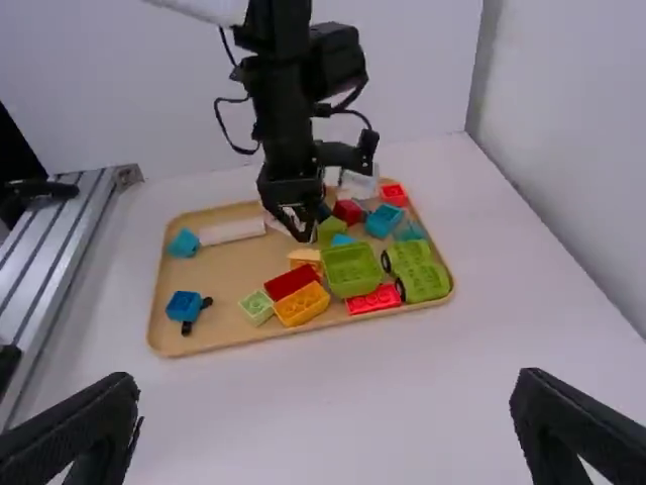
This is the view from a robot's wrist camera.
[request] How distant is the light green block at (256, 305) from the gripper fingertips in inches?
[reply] 15.3 inches
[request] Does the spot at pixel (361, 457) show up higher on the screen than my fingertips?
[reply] no
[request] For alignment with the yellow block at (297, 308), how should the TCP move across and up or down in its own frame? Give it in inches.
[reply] 1.3 inches to the left, 7.7 inches down
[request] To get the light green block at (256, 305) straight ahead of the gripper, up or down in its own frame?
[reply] down
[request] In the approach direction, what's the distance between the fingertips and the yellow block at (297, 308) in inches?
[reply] 12.5 inches
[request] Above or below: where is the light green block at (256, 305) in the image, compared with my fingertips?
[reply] above
